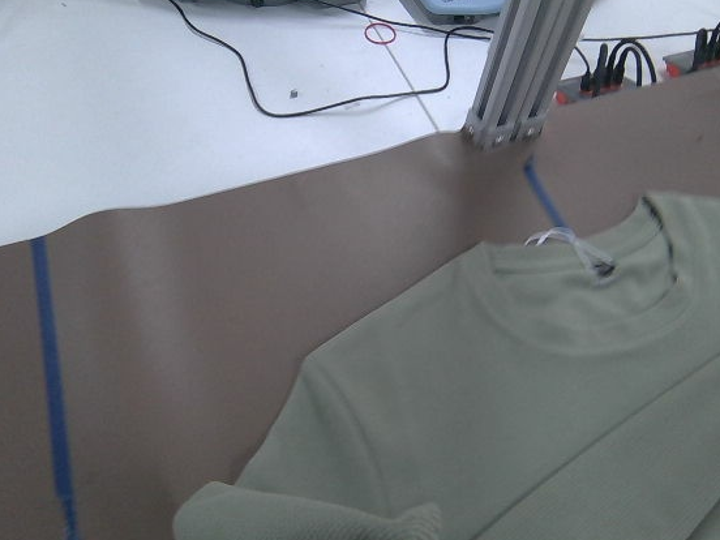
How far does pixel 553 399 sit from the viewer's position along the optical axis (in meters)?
0.418

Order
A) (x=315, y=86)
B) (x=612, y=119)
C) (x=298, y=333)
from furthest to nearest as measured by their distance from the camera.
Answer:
(x=315, y=86) → (x=612, y=119) → (x=298, y=333)

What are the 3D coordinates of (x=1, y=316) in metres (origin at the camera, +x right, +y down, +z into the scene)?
(-0.247, 0.032, 0.423)

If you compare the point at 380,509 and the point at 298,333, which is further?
the point at 298,333

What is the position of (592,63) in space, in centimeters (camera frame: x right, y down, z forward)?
(30.2, -26.8, 77.8)

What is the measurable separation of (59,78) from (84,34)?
82 mm

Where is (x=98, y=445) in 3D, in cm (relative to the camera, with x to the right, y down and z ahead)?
(-16.3, 10.9, 38.2)

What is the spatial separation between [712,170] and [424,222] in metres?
0.283

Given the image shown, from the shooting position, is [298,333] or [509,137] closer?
[298,333]

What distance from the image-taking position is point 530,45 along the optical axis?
45.3 cm

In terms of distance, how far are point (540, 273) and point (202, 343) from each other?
26.0 centimetres

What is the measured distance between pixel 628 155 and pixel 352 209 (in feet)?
0.867

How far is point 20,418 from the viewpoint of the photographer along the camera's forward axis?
0.387 meters

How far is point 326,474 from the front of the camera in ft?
1.253

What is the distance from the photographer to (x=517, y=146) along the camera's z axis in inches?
21.48

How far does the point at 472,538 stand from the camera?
1.200 ft

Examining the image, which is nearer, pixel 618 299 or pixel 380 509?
pixel 380 509

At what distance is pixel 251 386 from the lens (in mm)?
409

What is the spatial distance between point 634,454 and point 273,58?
0.595m

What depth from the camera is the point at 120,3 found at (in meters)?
0.782

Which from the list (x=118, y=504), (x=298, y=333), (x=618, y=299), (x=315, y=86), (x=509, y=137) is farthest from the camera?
(x=315, y=86)

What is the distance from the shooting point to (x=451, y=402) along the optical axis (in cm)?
41.3

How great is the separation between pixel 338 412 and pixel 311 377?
0.101 feet
